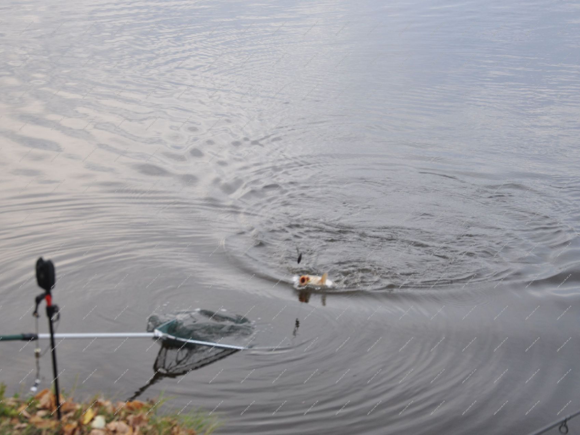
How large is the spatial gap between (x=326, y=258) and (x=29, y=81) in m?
11.6

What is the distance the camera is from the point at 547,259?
29.5ft

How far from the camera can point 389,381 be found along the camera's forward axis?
6484 millimetres

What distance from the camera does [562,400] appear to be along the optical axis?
6.27 meters

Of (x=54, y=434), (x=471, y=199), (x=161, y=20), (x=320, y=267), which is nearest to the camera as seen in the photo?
(x=54, y=434)

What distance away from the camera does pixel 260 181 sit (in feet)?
37.7

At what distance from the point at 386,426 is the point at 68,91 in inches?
520

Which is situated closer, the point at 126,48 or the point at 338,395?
the point at 338,395

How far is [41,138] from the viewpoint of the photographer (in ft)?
42.6

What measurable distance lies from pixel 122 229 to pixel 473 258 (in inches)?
202

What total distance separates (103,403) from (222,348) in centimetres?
160

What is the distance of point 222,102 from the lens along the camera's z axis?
16.0 m

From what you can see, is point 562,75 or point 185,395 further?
point 562,75

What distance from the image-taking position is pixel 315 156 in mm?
12770

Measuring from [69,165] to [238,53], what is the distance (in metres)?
10.3

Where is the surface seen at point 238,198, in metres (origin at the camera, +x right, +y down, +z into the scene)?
(-0.87, -0.33, 10.78)

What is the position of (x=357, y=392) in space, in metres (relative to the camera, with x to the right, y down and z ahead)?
(0.67, 1.72, 6.26)

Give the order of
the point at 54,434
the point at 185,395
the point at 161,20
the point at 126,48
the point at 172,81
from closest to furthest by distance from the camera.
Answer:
the point at 54,434 → the point at 185,395 → the point at 172,81 → the point at 126,48 → the point at 161,20

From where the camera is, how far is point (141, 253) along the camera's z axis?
878cm

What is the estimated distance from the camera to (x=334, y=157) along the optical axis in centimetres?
1274

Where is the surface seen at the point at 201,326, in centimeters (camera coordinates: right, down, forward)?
(-93, 115, 676)

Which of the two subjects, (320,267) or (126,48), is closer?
(320,267)

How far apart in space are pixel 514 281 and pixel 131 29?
63.1ft
